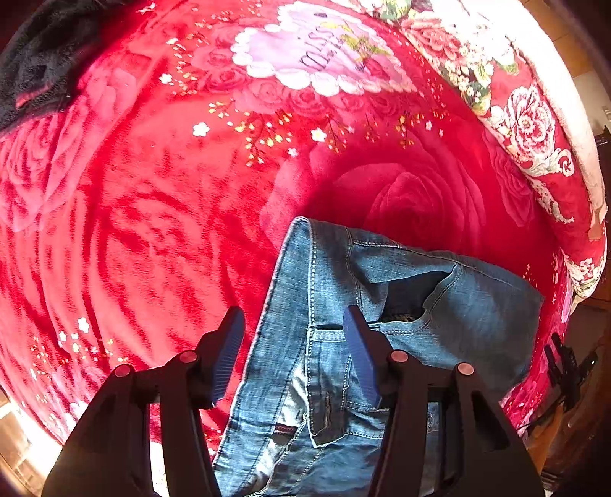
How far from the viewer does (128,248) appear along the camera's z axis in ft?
0.485

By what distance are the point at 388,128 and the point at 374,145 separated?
0.033 meters

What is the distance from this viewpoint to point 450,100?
0.235m

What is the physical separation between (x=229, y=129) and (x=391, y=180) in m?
0.150

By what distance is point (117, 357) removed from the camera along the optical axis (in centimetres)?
14.1

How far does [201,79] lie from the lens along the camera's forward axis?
0.536 ft

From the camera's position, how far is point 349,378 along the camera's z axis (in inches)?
6.74

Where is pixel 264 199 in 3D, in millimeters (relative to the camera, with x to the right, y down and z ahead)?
(-22, -38, 172)

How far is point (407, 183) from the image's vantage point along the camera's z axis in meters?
0.201

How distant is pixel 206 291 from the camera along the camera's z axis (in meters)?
0.160

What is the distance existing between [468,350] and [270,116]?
0.330 meters

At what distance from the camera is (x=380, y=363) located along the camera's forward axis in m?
0.072

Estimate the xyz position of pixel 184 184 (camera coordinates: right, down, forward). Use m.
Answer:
(-0.083, -0.049, 0.160)

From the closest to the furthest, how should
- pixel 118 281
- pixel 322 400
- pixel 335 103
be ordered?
pixel 118 281, pixel 322 400, pixel 335 103

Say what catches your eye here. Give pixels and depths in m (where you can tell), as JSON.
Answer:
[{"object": "jeans", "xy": [401, 306], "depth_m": 0.181}, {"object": "dark cloth", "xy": [42, 61]}, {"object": "red blanket", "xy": [153, 229], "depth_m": 0.153}]

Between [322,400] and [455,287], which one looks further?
[455,287]

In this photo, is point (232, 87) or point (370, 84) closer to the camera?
point (232, 87)

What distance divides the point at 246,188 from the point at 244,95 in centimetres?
8.9
